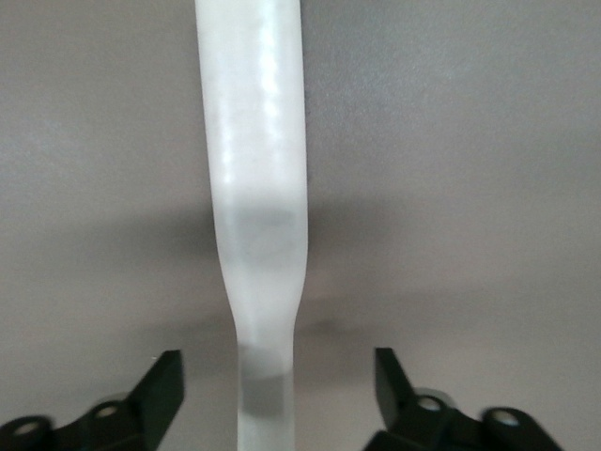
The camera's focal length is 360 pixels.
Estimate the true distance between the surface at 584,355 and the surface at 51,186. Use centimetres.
30.7 centimetres.
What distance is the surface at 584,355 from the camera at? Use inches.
7.9 inches.
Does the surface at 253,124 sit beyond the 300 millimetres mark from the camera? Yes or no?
No.
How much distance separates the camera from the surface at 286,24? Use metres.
0.143 metres.
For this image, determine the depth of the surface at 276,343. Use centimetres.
16.0 centimetres.
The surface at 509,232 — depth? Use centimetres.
19.0 centimetres.
